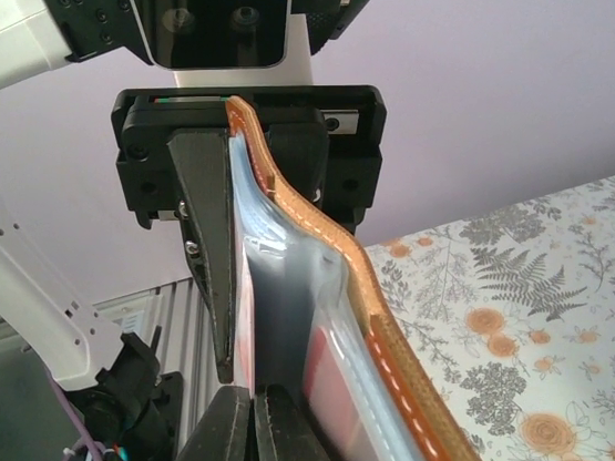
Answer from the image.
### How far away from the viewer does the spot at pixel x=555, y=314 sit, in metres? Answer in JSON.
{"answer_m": 0.558}

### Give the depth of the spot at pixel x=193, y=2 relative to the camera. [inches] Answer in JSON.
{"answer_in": 5.1}

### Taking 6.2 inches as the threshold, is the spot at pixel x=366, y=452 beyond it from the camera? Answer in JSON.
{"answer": false}

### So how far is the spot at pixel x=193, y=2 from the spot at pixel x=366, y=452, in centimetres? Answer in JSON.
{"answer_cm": 12.1}

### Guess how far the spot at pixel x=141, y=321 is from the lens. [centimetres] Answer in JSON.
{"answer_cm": 71.9}

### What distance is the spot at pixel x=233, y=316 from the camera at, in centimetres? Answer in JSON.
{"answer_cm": 12.4}

